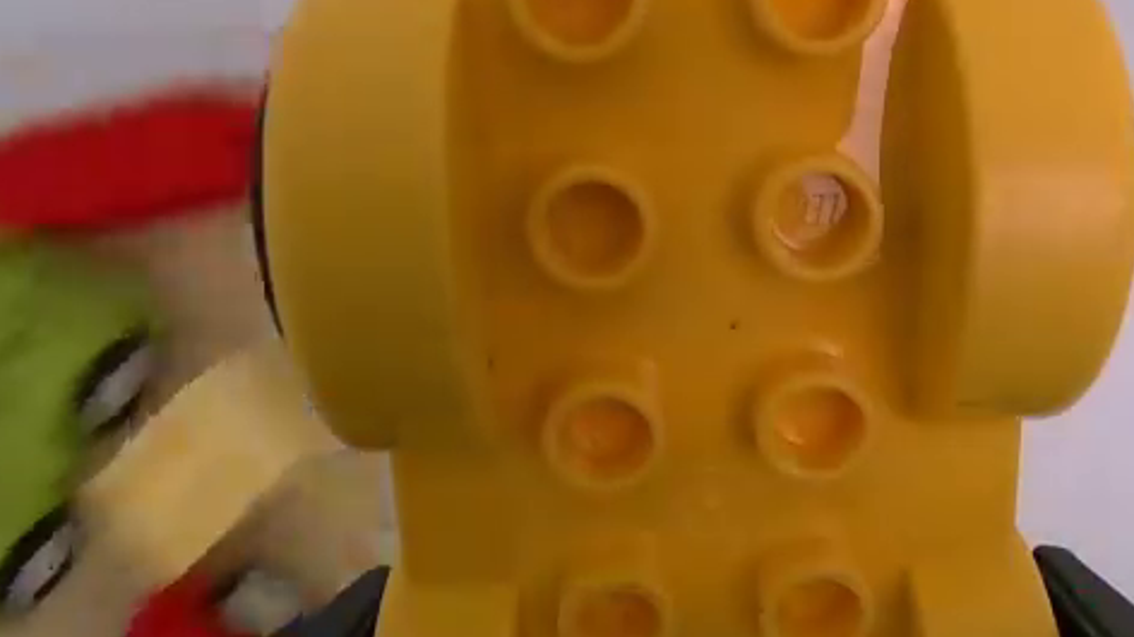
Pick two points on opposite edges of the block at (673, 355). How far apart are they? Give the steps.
Real size ≈ 5.9 cm
Edge pixels: (294, 355), (1108, 355)
Size in the image = 1108 − 294 = 814 px
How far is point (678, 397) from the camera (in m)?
0.076
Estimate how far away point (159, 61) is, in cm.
24.8
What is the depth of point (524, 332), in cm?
7.4
